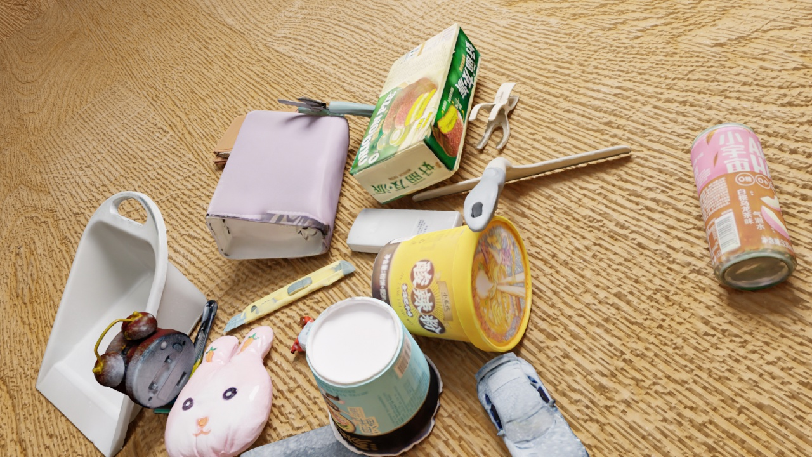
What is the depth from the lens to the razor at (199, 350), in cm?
67.6
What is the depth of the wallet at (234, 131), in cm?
91.6
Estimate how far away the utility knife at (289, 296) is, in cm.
68.4
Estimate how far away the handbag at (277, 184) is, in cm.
74.7
